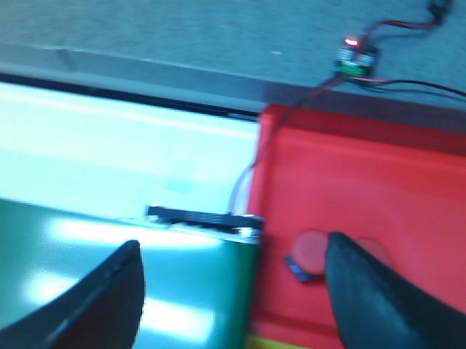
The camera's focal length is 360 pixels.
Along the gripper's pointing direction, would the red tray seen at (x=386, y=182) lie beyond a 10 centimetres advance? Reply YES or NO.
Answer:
YES.
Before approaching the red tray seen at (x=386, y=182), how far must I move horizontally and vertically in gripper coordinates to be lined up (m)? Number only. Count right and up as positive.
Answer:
0.169, -0.087
